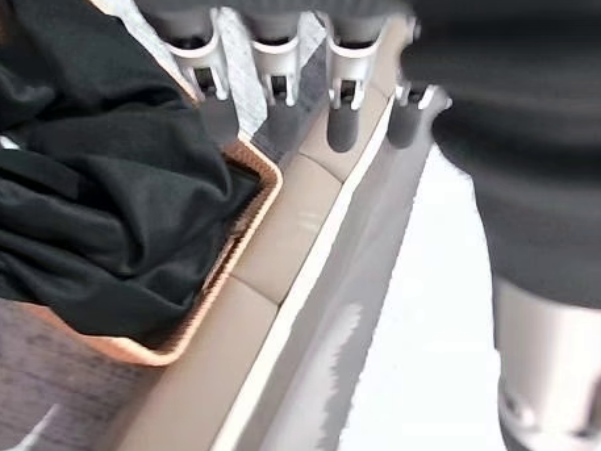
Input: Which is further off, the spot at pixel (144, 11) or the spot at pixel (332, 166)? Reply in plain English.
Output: It's the spot at pixel (332, 166).
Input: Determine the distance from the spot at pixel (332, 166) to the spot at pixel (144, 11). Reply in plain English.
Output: roughly 59.7 cm
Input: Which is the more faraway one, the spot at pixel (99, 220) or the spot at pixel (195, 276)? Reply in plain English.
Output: The spot at pixel (195, 276) is deeper.
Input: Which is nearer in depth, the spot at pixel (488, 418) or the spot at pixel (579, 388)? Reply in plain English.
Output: The spot at pixel (579, 388).
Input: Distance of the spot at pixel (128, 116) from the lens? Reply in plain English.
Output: The spot at pixel (128, 116) sits about 47.2 cm away.
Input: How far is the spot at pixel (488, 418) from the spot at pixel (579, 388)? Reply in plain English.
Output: I'd say 35.7 cm.
